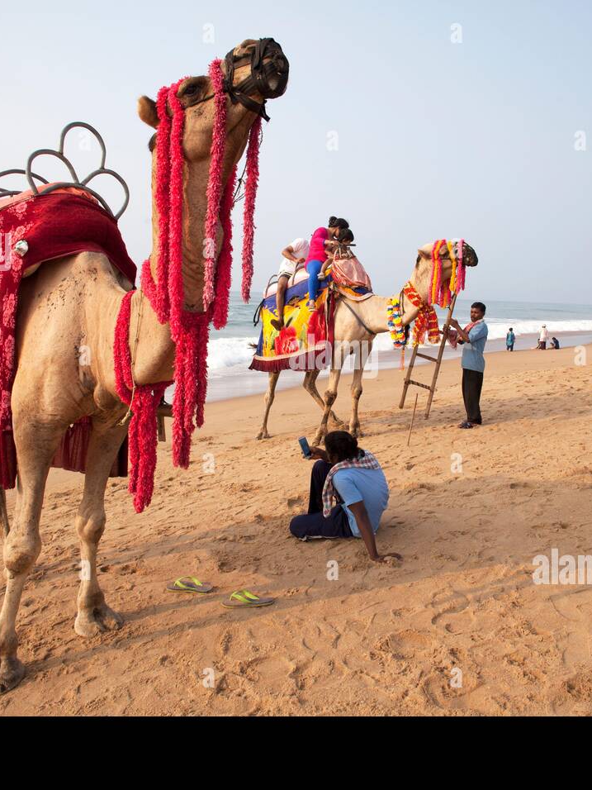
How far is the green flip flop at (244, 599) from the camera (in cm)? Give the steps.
Edge pixels: (222, 602), (274, 601)
True span ≈ 34.7 cm
Span in the image = sqrt((274 - 222)^2 + (602 - 601)^2) = 52 px
Focal length ≈ 610 px
Depth = focal length * true span / span in the image = 610 * 34.7 / 52 = 407.1 cm
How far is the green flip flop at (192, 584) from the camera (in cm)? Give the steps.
Edge pixels: (167, 584), (213, 587)
True span ≈ 32.9 cm
Span in the image = sqrt((213 - 167)^2 + (587 - 584)^2) = 46 px
Depth = focal length * true span / span in the image = 610 * 32.9 / 46 = 436.3 cm
